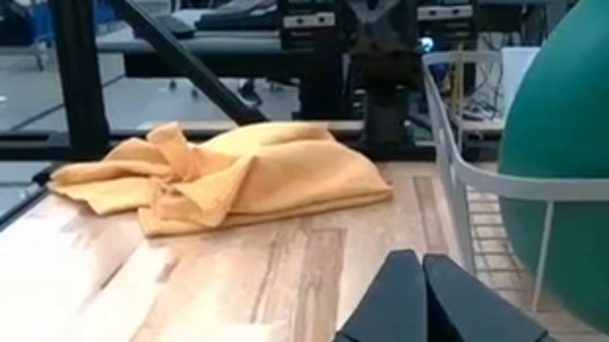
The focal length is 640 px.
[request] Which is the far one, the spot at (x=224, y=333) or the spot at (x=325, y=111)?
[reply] spot at (x=325, y=111)
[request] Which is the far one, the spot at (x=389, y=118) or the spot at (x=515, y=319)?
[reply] spot at (x=389, y=118)
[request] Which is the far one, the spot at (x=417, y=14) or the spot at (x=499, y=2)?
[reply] spot at (x=499, y=2)
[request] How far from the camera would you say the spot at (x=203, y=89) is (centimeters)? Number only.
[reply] 79
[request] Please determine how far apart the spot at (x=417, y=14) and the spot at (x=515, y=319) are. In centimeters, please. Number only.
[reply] 51
